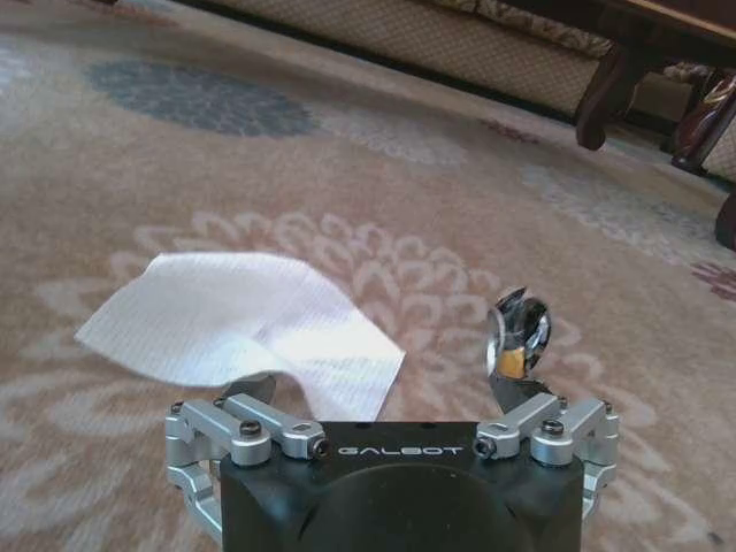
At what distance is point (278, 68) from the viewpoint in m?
1.132

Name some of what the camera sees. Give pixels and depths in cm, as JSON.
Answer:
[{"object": "white paper scrap", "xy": [230, 316], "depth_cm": 29.6}]

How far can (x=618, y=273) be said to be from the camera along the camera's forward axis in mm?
595

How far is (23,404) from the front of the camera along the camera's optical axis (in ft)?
0.721

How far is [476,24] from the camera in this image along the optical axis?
1.645 m

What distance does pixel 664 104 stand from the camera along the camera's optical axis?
238.5 centimetres

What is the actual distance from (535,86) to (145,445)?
1927 mm

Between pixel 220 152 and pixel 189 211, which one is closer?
pixel 189 211

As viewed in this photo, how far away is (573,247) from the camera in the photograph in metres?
0.628

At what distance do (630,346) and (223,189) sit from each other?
1.458ft

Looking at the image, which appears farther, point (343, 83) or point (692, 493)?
point (343, 83)

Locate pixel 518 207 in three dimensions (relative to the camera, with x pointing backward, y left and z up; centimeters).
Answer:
(-71.3, -24.6, 11.3)

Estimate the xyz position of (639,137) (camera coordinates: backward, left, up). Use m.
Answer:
(-2.176, -1.351, 0.691)

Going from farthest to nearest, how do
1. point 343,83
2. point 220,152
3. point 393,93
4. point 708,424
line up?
1. point 393,93
2. point 343,83
3. point 220,152
4. point 708,424

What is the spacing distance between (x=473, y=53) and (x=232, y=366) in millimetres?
1767

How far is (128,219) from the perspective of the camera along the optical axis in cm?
38.3

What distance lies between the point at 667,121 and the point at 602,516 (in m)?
2.851

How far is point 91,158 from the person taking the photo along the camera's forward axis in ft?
1.500
